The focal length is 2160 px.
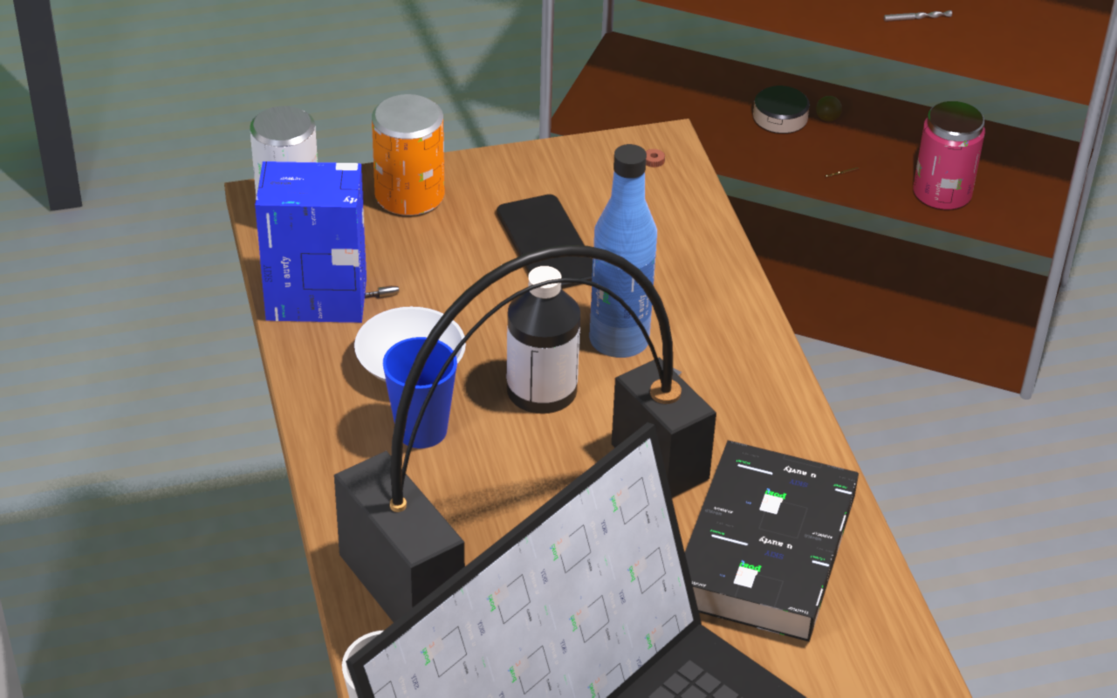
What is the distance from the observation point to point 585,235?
2263mm

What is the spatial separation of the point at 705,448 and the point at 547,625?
315mm

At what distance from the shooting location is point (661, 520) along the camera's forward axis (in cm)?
179.9

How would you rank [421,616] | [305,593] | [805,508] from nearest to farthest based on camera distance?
[421,616] < [805,508] < [305,593]

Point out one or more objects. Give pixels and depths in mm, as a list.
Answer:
- gear (654,158): 2349 mm
- bottle (543,346): 2008 mm

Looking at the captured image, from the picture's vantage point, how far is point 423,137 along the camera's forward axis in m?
2.209

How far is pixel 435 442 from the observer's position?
2031 mm

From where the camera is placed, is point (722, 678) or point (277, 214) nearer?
point (722, 678)

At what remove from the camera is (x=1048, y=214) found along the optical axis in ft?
10.507

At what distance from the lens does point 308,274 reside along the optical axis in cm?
211.2

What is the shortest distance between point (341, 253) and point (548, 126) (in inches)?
49.71

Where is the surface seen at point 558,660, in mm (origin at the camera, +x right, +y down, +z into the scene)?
(0, 251, 1743)

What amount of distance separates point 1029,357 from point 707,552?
4.908 ft

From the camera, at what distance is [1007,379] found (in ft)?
10.966

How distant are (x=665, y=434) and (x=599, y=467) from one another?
217 millimetres

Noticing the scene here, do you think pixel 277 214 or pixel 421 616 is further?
pixel 277 214

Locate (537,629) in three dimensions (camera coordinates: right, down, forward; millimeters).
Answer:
(-17, 223, 1717)

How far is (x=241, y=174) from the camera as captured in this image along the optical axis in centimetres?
367.4
